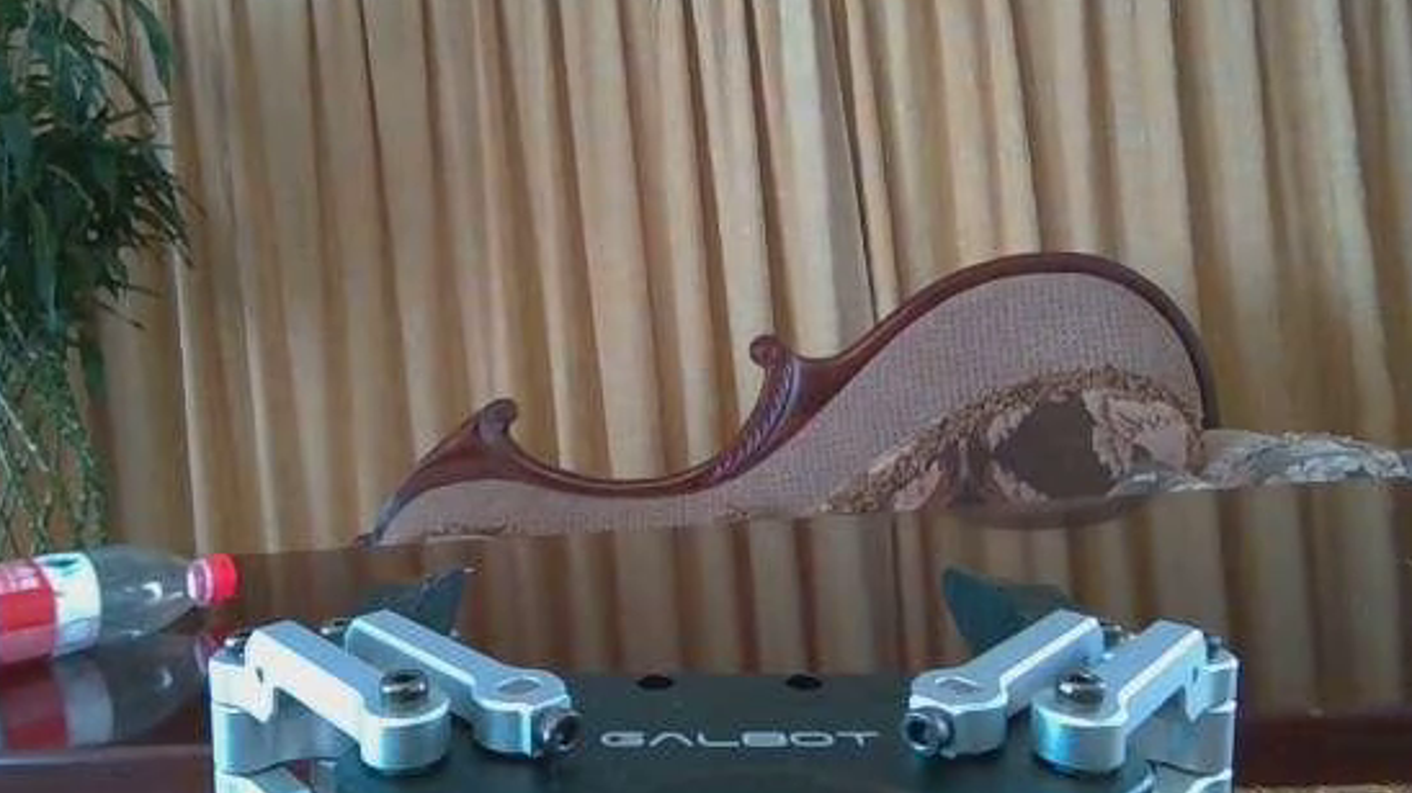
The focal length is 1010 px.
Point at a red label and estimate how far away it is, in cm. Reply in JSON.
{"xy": [16, 590], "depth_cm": 56.2}
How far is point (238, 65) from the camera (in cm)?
277.1
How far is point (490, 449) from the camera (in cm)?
209.8
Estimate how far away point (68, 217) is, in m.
2.065
